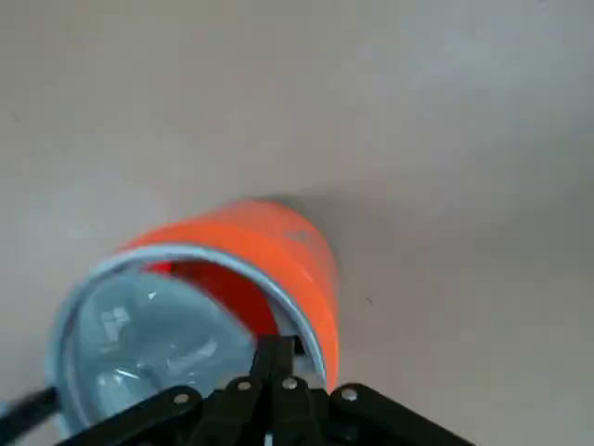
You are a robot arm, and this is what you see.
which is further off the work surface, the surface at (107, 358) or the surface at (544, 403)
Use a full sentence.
Of the surface at (107, 358) and the surface at (544, 403), the surface at (107, 358) is higher.
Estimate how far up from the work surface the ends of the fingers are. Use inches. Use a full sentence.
The tool tip's height over the work surface is 9.8 inches.
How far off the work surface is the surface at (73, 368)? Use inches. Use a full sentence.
The surface at (73, 368) is 8.4 inches above the work surface.
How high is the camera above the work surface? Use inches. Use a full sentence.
The lens's height over the work surface is 15.5 inches.
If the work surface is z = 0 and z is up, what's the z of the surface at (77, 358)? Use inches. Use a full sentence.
The surface at (77, 358) is 8.4 inches above the work surface.
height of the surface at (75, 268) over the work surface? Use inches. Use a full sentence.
Measured up from the work surface, the surface at (75, 268) is at 0.0 inches.
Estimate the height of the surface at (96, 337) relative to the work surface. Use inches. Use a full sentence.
Relative to the work surface, the height of the surface at (96, 337) is 8.4 inches.
